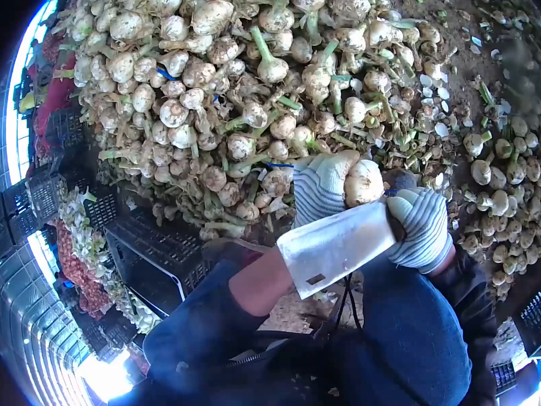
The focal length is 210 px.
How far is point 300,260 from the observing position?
0.149 metres

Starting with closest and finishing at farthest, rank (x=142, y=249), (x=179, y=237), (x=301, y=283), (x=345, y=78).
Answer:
(x=301, y=283), (x=345, y=78), (x=142, y=249), (x=179, y=237)

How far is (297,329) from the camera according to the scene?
0.744 metres

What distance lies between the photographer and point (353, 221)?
178mm

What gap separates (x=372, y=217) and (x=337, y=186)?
49mm

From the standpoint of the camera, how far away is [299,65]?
376mm

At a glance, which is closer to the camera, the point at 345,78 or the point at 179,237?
the point at 345,78

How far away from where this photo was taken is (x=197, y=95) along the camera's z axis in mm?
295

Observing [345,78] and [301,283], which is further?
[345,78]

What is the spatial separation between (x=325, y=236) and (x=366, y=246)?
0.159 feet

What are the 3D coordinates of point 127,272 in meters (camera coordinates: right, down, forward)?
(-0.665, 0.307, 0.746)

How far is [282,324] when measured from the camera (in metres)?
0.767

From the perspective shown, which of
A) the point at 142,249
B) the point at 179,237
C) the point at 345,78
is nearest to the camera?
the point at 345,78

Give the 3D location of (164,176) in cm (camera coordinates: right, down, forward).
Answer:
(-27.3, -6.9, 48.2)

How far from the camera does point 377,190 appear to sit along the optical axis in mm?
194

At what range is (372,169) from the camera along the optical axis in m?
0.191

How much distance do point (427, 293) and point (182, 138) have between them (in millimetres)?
443

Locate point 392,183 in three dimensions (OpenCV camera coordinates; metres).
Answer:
(0.248, -0.042, 0.370)

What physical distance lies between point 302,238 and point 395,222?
4.54 inches

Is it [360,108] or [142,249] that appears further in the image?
[142,249]

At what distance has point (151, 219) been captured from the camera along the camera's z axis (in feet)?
2.418

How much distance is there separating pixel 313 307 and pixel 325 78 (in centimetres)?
70.2

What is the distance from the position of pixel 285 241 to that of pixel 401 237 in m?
0.137
